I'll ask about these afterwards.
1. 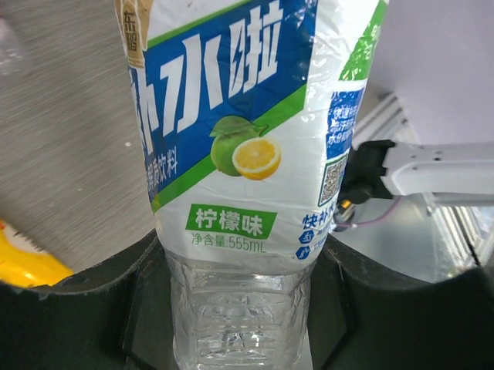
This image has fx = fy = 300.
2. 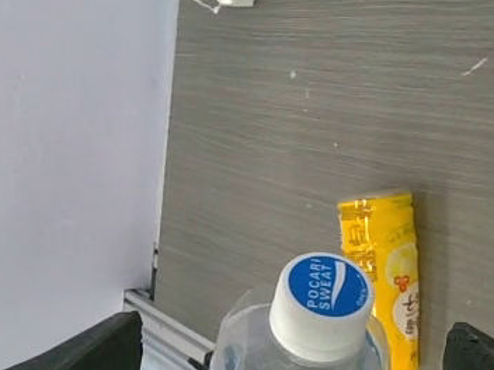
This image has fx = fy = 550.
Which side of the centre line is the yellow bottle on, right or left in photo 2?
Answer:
right
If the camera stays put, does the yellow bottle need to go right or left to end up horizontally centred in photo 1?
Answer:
right
